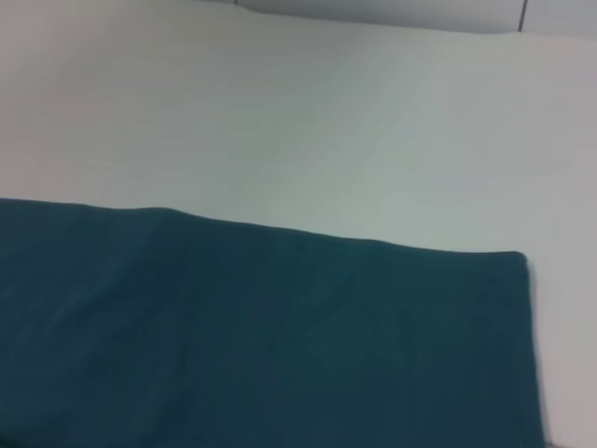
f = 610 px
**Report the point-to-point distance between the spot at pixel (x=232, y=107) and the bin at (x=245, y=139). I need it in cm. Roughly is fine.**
not in frame

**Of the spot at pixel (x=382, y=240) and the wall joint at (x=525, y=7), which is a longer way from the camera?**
the wall joint at (x=525, y=7)

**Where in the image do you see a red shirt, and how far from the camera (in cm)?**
no red shirt in this image

